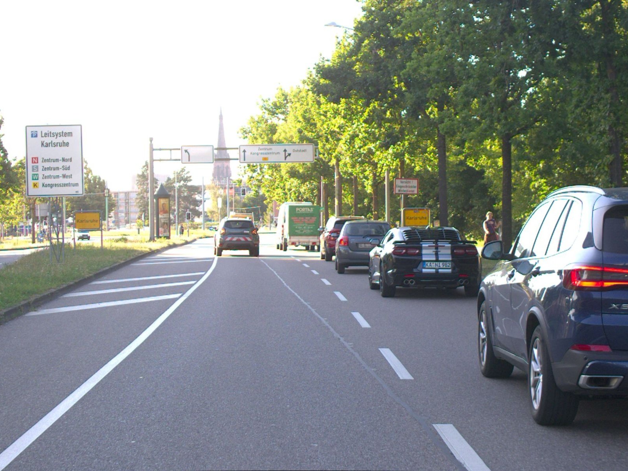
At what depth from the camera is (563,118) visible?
33397 mm

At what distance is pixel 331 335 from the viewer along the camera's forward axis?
56.8ft

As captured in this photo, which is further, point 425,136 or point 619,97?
point 425,136

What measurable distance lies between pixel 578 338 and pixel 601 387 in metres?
0.42

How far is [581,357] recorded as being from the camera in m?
8.57

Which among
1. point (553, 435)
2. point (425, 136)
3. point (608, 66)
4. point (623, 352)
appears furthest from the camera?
point (425, 136)

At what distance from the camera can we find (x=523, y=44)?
32.0m

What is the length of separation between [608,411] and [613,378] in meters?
0.63

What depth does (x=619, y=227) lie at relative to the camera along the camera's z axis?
883 cm

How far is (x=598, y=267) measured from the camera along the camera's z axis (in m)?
8.87

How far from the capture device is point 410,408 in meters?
10.8

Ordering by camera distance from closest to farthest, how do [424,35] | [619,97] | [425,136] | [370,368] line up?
[370,368] → [619,97] → [424,35] → [425,136]

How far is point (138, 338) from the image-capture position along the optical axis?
54.5 feet

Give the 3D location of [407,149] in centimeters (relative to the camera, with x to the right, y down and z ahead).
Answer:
(367, -336, 5285)

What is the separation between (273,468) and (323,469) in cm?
31

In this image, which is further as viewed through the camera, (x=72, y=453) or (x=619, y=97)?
(x=619, y=97)

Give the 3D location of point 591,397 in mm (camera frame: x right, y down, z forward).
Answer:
(1774, 1026, 8644)

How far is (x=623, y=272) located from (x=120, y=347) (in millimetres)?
8189

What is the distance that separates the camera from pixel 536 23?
2705 centimetres

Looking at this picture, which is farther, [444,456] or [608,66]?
[608,66]

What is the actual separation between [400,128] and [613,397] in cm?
4546

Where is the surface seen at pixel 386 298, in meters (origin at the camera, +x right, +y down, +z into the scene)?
(1.33, 1.15, 24.86)

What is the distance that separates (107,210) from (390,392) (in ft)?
124
